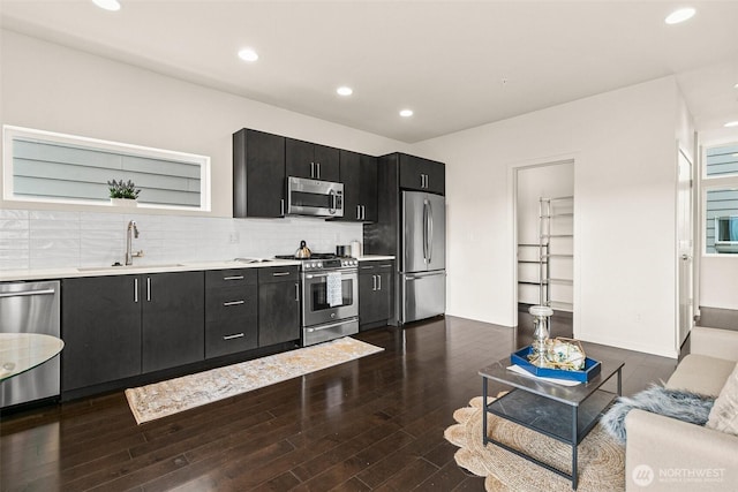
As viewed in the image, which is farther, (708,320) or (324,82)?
(708,320)

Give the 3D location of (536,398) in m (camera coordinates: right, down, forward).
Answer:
(1.17, 1.06, 2.47)

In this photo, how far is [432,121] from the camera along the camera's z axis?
16.9 feet

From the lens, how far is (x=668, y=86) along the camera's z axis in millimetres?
3723

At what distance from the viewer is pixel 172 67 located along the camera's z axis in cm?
352

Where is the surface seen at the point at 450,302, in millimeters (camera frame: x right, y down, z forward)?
(1310, 911, 5730)

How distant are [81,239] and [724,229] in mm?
9149

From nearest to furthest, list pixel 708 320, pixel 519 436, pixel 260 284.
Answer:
pixel 519 436 < pixel 260 284 < pixel 708 320

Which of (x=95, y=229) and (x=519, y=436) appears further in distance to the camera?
(x=95, y=229)

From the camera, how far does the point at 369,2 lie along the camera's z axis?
101 inches

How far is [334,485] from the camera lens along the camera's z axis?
1801 mm

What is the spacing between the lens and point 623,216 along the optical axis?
4008 mm

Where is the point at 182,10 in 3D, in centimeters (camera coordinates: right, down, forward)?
(-139, -175, 265)

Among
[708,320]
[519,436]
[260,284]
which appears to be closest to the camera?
[519,436]

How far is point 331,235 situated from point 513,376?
11.7 ft

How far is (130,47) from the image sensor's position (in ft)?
10.4

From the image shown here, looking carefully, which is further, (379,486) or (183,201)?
(183,201)

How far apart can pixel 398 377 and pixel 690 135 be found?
501cm

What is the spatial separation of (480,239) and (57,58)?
5167 mm

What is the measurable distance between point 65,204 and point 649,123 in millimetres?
5827

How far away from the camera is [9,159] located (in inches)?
117

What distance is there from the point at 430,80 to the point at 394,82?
384 mm

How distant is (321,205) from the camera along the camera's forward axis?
461 centimetres
